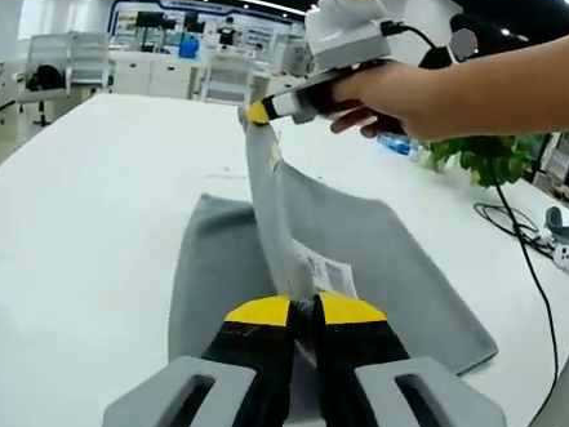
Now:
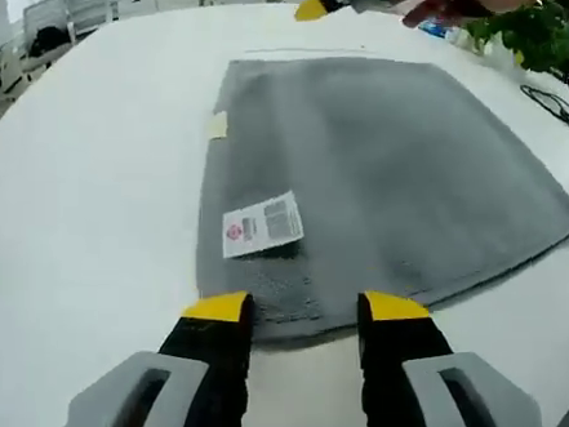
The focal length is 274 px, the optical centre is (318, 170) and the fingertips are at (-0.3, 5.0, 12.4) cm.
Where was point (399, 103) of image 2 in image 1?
[340, 246]
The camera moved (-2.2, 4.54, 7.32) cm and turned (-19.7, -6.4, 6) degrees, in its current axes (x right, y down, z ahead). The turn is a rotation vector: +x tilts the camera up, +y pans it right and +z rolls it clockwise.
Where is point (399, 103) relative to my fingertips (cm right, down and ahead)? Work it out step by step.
Match in image 1: (340, 246)
Lens distortion: too large to triangulate
Depth ≈ 32.8 cm
Right of the camera ≈ 10.2 cm
Down from the camera ≈ -8.4 cm
From the fingertips = (right, down, depth) − fingertips = (10.2, -8.4, 32.8) − (-0.3, 5.0, 12.4) = (10.5, -13.4, 20.4) cm
Would closing now pinch that exact spot? no
